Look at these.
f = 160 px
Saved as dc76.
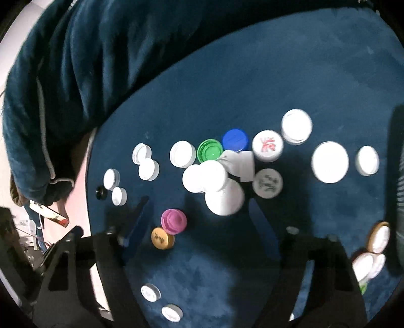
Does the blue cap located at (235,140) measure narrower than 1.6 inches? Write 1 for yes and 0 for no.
1
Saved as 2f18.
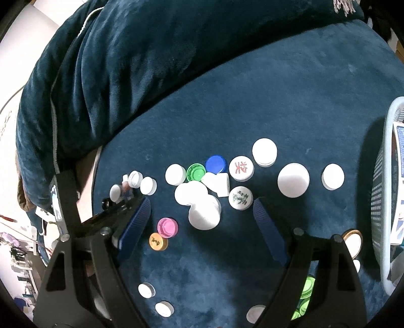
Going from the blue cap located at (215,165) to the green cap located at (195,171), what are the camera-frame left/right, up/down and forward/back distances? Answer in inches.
left 0.9 inches, then down 0.3 inches, then forward 0.4 inches
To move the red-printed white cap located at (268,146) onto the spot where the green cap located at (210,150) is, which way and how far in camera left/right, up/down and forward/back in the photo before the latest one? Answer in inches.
left 2.1 inches, then down 0.1 inches, then forward 1.1 inches
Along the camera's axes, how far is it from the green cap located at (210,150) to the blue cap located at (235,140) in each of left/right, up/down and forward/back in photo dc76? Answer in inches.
right 1.0 inches, then up 0.4 inches, then back 0.5 inches
